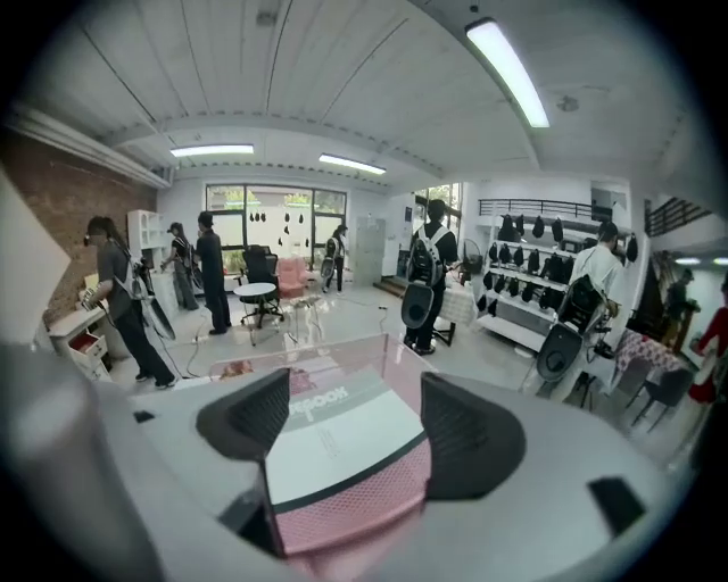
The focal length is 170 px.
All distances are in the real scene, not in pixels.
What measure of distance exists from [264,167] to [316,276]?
287.8 centimetres

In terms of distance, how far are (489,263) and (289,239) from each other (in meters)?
4.21

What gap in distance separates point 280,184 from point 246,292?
3150 millimetres

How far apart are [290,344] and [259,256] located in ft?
4.88

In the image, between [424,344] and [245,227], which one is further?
[245,227]

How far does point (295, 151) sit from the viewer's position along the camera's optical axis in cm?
256.6

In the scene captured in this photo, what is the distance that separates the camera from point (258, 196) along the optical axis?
11.308ft

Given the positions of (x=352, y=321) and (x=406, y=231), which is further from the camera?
(x=406, y=231)

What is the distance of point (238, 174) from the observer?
2.87 metres

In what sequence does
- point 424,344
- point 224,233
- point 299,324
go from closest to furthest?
point 424,344
point 299,324
point 224,233

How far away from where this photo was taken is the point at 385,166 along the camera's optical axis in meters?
3.15

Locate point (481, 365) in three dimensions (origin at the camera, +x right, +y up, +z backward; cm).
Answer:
(149.6, -89.4, -170.3)

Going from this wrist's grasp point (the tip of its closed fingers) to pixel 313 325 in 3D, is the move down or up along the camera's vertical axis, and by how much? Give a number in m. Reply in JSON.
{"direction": "down", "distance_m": 0.463}

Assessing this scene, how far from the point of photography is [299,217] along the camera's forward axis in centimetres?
401.9

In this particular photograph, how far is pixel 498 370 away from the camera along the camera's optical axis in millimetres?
1595

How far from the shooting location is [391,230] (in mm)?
4953

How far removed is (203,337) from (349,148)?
3.81 meters

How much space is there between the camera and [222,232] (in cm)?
329.9

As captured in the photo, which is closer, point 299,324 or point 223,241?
point 299,324

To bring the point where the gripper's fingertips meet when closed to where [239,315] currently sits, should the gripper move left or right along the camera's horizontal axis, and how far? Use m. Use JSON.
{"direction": "left", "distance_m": 2.005}

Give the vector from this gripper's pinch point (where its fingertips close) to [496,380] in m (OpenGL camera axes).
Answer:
(1.541, -0.930, -1.352)

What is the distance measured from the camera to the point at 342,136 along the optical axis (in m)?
1.99

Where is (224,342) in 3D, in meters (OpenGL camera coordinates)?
(-1.751, -0.683, -1.893)

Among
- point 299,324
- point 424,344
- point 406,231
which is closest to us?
point 424,344

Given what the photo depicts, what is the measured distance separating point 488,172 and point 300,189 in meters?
4.10

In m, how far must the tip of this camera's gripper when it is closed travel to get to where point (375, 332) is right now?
2.37

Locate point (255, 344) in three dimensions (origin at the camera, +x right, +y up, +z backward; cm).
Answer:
(-129.5, -68.7, -195.2)
